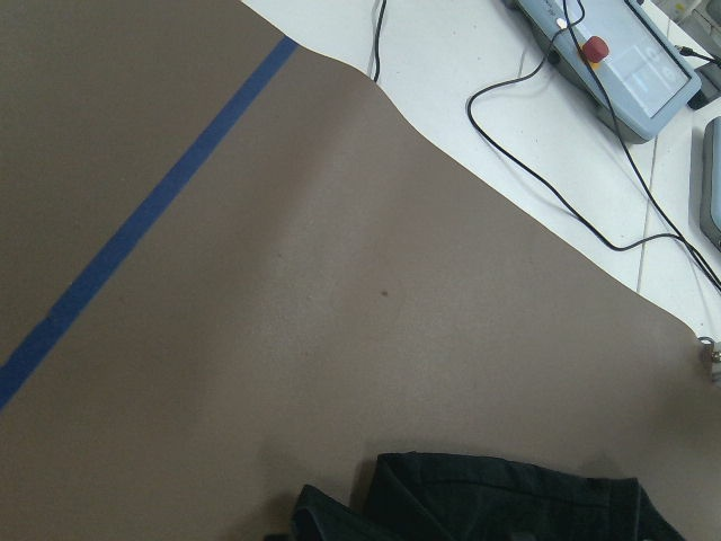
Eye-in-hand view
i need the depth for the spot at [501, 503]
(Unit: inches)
10.4 in
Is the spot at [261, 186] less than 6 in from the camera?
No
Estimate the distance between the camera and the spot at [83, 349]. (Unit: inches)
8.3 in
